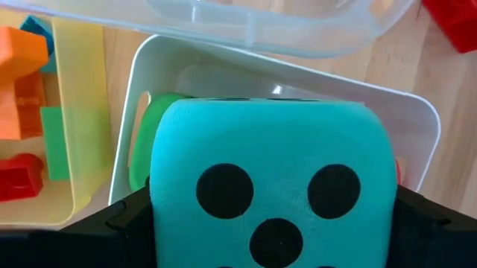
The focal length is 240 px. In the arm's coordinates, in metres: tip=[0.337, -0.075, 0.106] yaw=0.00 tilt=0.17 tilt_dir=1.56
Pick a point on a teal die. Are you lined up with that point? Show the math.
Teal die: at (270, 186)
Going straight down, the gripper lands at: (262, 178)
Offset right in the image: about -0.001 m
Offset up in the image: about 0.012 m, ignoring height (the point only appears below the landing spot because of the viewpoint)
Image right, in the arm's axes = (cos(yaw), sin(yaw)) = (cos(0.00), sin(0.00)) = (1.000, 0.000)
Image up, in the arm's axes = (-sin(yaw), cos(yaw)) = (0.000, 1.000)
Move = offset right * image right + offset up * image up = -0.001 * (1.000, 0.000) + 0.012 * (0.000, 1.000) = (-0.001, 0.012) m
Goal = tip + move = (0.337, -0.075) + (-0.001, 0.012) = (0.336, -0.063) m
Length of the move = sqrt((-0.001)^2 + 0.012^2) = 0.012 m
Lined up (within 0.02 m)? 0.012 < 0.02, so yes
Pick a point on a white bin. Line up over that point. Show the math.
White bin: at (417, 123)
Going straight down, the gripper lands at: (262, 178)
Offset right in the image: about 0.109 m
Offset up in the image: about 0.017 m
Image right, in the arm's axes = (cos(yaw), sin(yaw)) = (cos(0.00), sin(0.00)) = (1.000, 0.000)
Image up, in the arm's axes = (-sin(yaw), cos(yaw)) = (0.000, 1.000)
Move = offset right * image right + offset up * image up = 0.109 * (1.000, 0.000) + 0.017 * (0.000, 1.000) = (0.109, 0.017) m
Goal = tip + move = (0.337, -0.075) + (0.109, 0.017) = (0.446, -0.058) m
Length of the move = sqrt(0.109^2 + 0.017^2) = 0.110 m
Lined up to begin with (within 0.02 m)? 0.110 >= 0.02, so no
